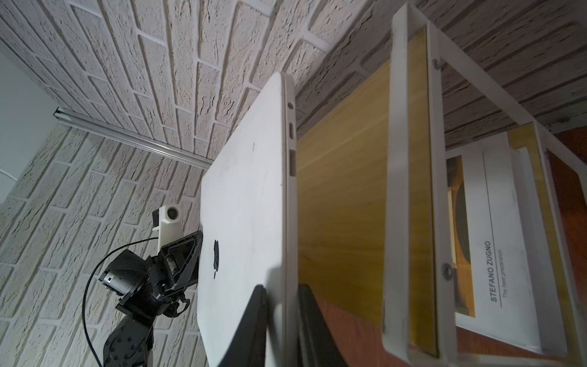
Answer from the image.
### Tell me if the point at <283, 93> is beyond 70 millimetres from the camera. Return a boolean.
true

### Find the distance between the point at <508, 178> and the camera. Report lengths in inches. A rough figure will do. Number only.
8

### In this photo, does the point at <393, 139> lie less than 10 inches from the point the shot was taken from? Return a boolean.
true

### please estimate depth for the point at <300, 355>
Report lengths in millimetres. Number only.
59

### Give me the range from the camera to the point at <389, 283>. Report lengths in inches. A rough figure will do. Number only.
4

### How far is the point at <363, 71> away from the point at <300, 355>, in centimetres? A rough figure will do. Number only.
35

